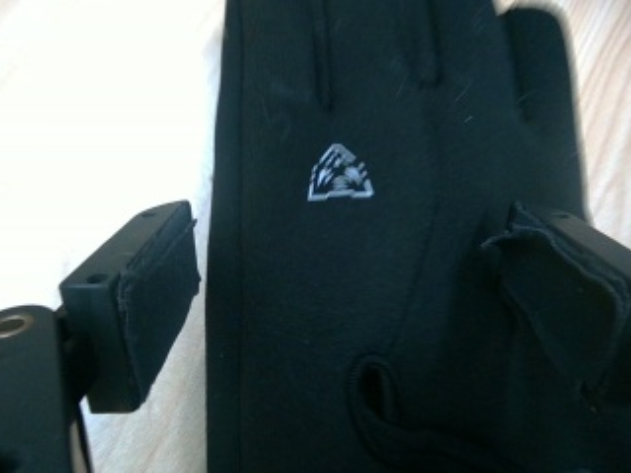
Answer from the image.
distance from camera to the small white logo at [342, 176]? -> The small white logo at [342, 176] sits about 11.5 cm away.
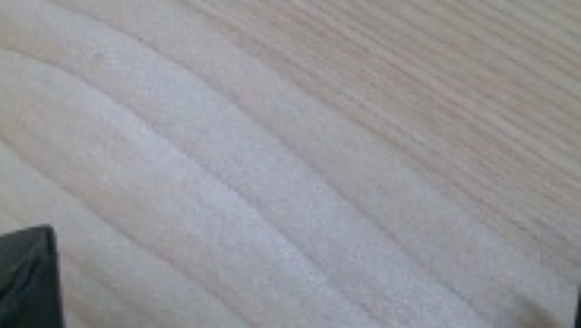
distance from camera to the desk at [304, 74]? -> The desk at [304, 74] sits about 13.2 cm away.
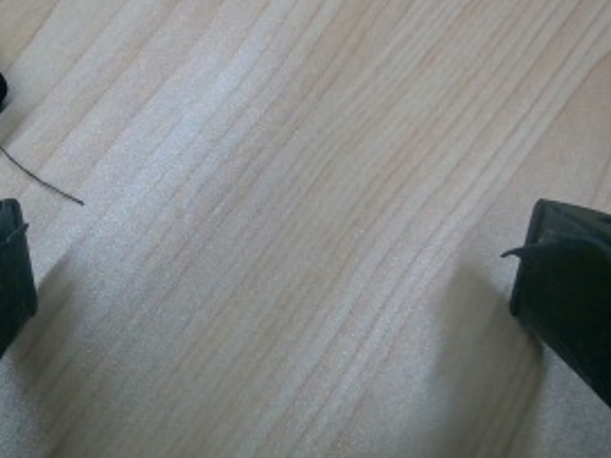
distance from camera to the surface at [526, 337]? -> The surface at [526, 337] sits about 10.0 cm away.
